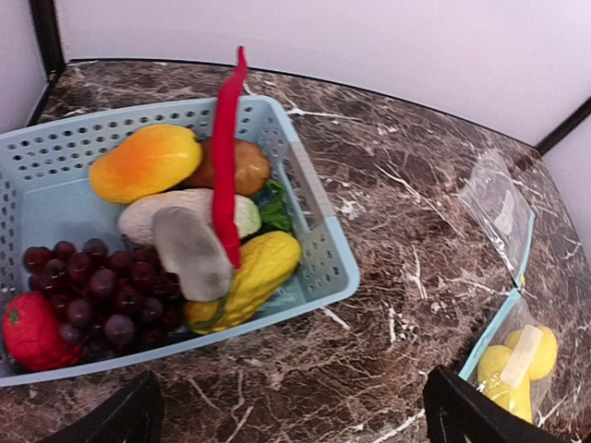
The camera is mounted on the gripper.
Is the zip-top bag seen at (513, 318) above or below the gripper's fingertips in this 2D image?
above
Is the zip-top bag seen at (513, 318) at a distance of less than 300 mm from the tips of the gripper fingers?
no
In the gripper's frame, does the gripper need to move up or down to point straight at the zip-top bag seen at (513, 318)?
down
